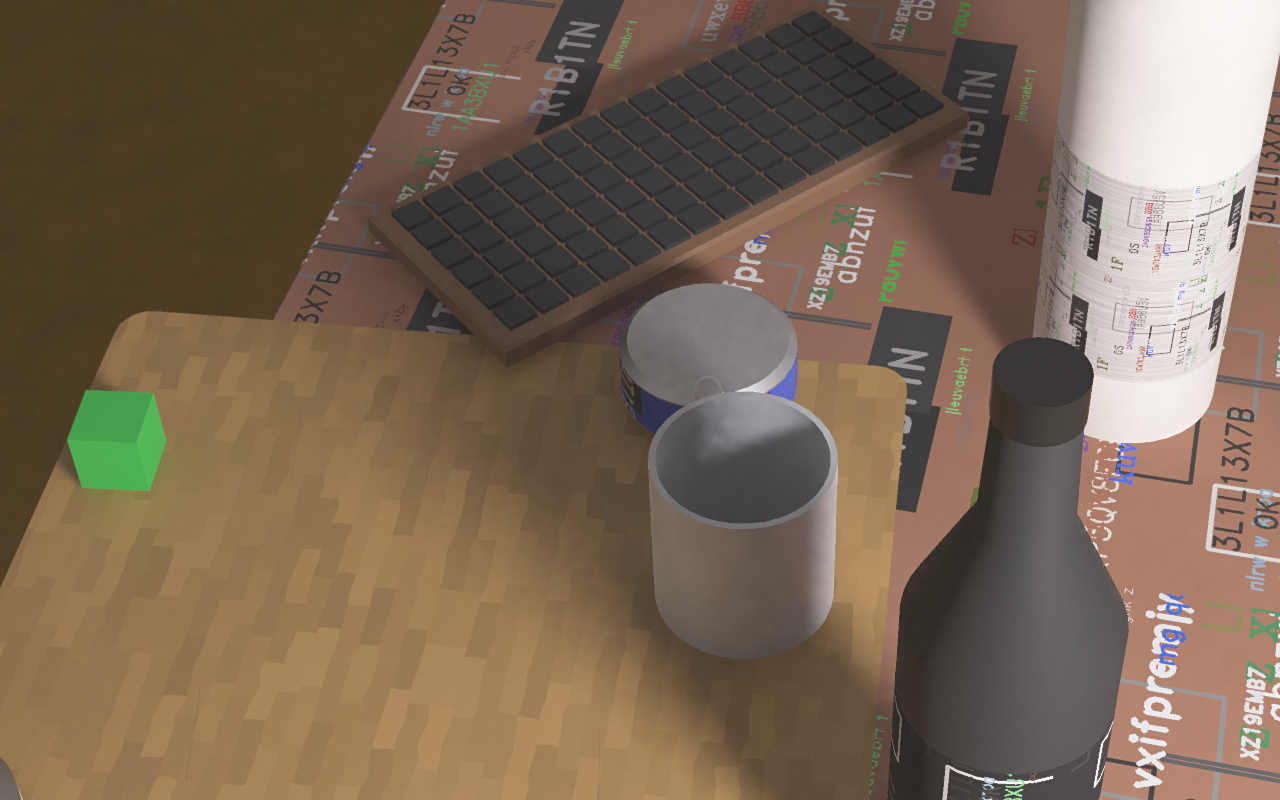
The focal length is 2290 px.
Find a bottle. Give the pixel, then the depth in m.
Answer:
(1013,612), 0.728 m

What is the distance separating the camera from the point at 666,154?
1214 mm

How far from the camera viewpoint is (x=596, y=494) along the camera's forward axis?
1066mm

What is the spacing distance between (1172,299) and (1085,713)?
31.2 cm

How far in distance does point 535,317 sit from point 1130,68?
13.16 inches

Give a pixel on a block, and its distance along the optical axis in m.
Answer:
[117, 440], 1.057 m

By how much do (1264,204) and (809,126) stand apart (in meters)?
0.241

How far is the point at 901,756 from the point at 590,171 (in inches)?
19.23

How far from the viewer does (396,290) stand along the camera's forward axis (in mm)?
1172

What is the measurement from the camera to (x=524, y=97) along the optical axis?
128.2 cm

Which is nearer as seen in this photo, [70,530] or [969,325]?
[70,530]

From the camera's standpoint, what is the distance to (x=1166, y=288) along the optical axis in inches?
39.65

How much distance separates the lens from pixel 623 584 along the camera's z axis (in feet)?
3.368

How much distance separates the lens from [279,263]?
2.374 metres

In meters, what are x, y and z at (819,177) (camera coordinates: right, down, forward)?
(0.094, -0.117, 1.200)

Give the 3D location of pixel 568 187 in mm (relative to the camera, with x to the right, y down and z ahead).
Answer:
(-37, -111, 1198)

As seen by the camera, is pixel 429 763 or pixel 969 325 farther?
pixel 969 325

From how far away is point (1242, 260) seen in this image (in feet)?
3.817

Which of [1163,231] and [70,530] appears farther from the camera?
[70,530]
